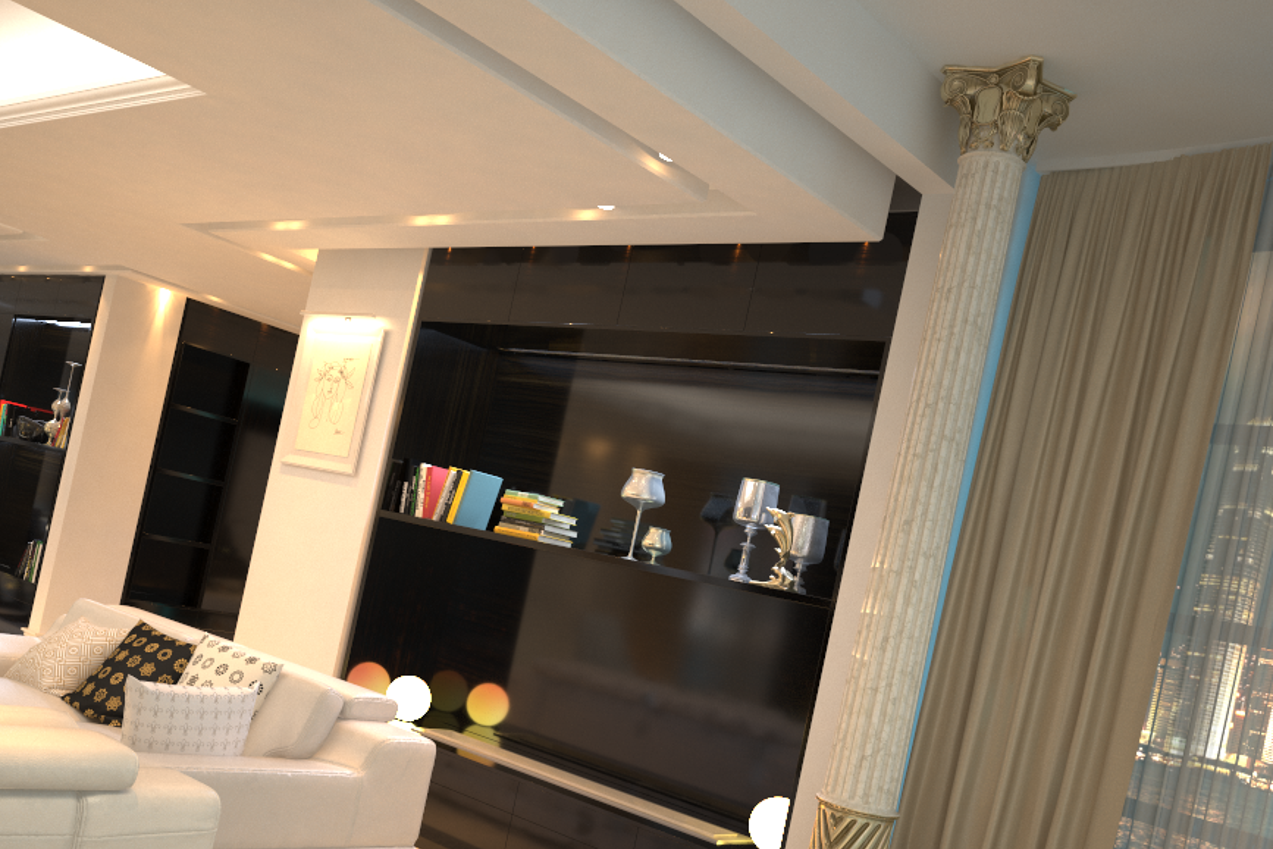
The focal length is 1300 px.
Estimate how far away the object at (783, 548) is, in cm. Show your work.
Opposite edges: (782, 510), (776, 587)
Physical size ≈ 28.4 cm
Size in pixels = √((782 − 776)² + (587 − 510)²) = 77 px
Depth = focal length × physical size / size in pixels = 1300 × 28.4 / 77 = 479.5 cm
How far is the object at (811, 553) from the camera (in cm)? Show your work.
Opposite edges: (804, 513), (804, 593)
Physical size ≈ 30.6 cm
Size in pixels = 593 − 513 = 80 px
Depth = focal length × physical size / size in pixels = 1300 × 30.6 / 80 = 497.2 cm
